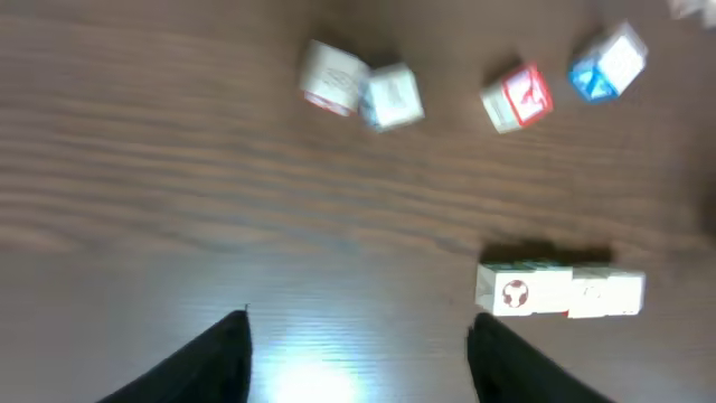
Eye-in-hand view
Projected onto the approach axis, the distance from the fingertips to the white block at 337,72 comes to 16.6 cm.
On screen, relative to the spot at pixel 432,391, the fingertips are higher.
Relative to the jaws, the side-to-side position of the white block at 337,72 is 1.4 cm to the left.
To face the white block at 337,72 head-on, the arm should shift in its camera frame up.
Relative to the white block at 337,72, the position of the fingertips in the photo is lower.
